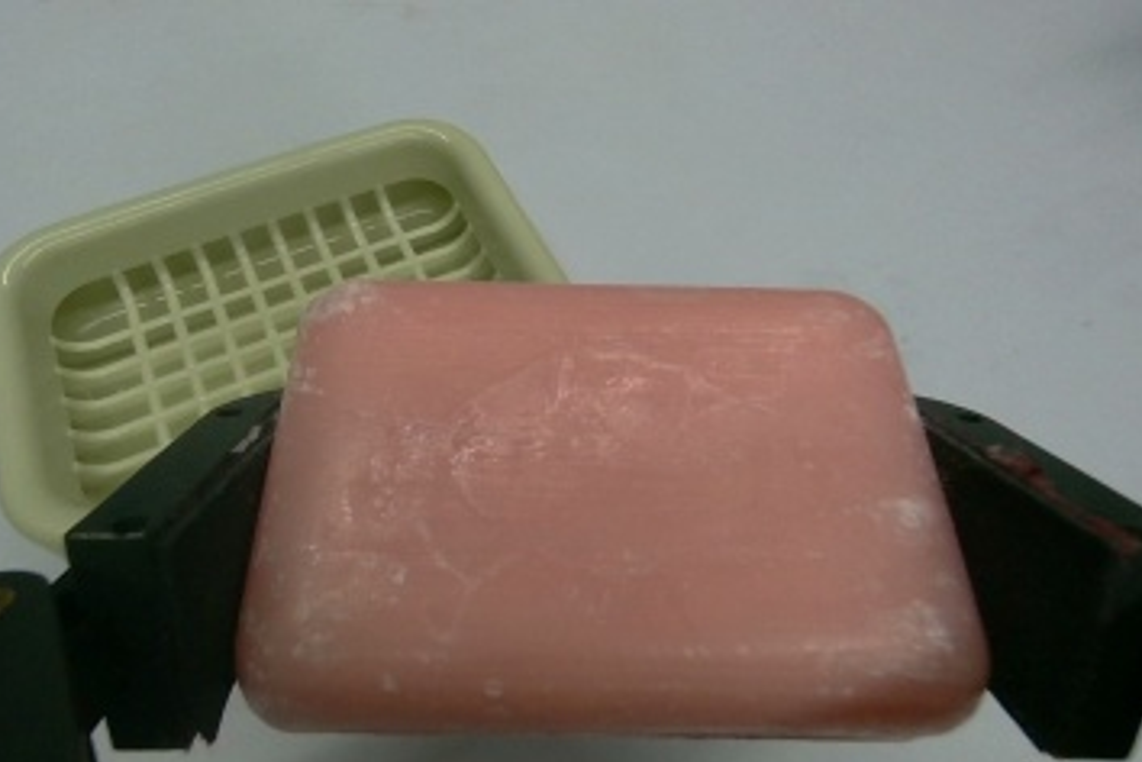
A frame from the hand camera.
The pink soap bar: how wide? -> The pink soap bar: about 4.5 centimetres.
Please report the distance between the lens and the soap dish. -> Maybe 17.2 centimetres.
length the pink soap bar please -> It's 6.7 centimetres long.
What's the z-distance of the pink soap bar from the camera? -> Roughly 6.5 centimetres.
